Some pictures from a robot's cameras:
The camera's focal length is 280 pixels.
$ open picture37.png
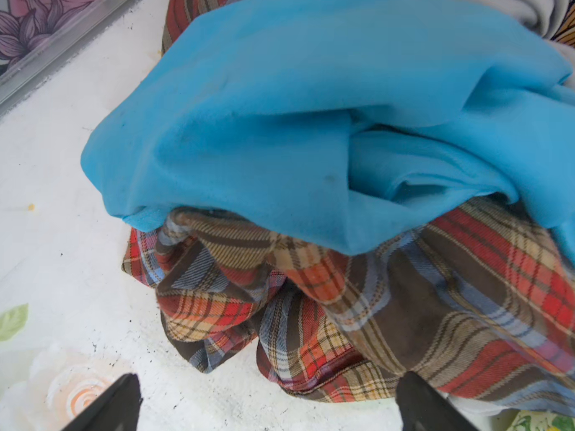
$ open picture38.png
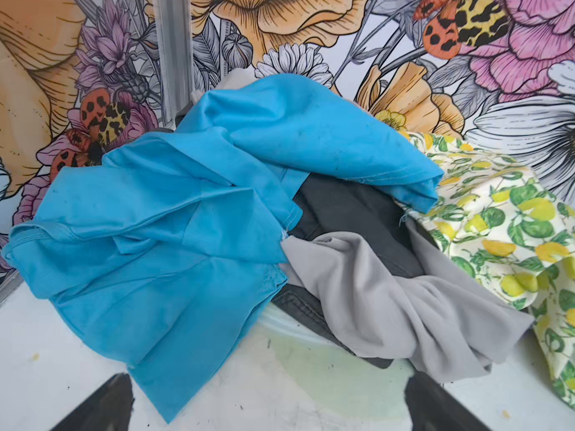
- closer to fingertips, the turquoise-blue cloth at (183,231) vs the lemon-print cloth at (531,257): turquoise-blue cloth
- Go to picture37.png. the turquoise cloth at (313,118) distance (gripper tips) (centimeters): 8
